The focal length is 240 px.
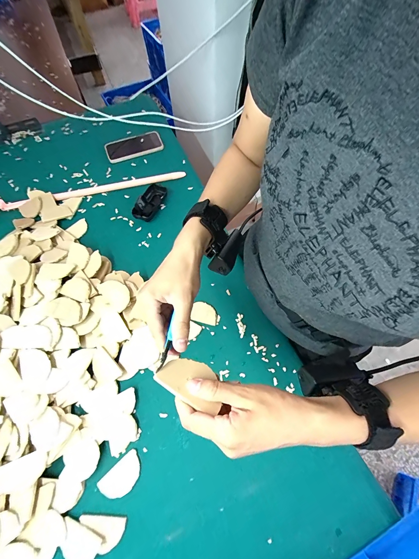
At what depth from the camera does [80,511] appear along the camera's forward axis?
0.38 metres

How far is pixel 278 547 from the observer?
1.190 ft

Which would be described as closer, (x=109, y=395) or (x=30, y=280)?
(x=109, y=395)

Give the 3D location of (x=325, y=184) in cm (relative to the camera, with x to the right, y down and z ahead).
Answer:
(9.0, -7.4, 19.0)

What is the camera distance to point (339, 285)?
0.679 feet

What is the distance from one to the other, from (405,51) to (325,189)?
8.1 cm

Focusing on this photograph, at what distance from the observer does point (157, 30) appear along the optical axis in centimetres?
154.1

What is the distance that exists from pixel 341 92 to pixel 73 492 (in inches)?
23.55

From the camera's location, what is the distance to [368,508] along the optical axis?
385 mm

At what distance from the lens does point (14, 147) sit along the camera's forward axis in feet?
2.40

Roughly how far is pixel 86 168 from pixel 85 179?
39 mm

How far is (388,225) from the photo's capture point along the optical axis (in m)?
0.17

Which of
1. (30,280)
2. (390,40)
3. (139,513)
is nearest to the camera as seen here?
(390,40)

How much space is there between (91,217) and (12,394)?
0.41 m

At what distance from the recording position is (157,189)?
0.63m

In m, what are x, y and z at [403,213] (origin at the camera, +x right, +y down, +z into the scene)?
(0.125, -0.043, 0.157)

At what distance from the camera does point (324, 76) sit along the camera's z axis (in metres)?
0.16

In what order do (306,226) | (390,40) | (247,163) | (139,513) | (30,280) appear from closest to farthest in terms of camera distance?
(390,40) → (306,226) → (247,163) → (139,513) → (30,280)

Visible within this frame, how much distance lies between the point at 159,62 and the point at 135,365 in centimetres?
196.7

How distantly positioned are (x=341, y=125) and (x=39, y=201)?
2.252 feet

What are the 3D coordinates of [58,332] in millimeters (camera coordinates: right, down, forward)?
(-285, 100, 460)

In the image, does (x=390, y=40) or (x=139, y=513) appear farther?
(x=139, y=513)
